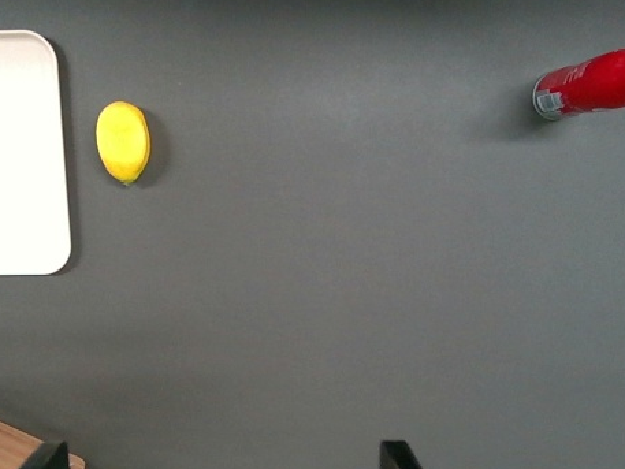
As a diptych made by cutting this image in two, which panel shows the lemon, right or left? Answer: left
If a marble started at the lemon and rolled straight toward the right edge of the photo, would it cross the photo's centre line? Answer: yes
